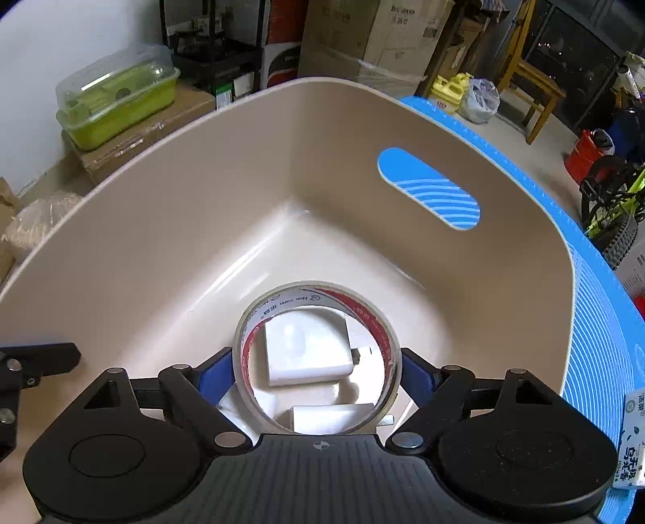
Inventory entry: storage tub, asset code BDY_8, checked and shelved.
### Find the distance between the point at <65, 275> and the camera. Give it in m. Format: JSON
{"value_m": 0.098}

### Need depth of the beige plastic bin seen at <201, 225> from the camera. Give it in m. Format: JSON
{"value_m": 0.173}

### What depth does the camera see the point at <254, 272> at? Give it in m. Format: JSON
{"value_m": 0.223}

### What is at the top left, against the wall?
A green container with a clear lid

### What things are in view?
Beige bin, roll of tape, white blocks, green container, cardboard boxes, wooden chair, yellow jug, plastic bag, bicycle wheel, gripper

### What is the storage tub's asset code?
The storage tub's asset code is BDY_8.

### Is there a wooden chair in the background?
Yes, there is.

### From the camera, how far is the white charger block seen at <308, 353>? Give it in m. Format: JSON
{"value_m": 0.173}

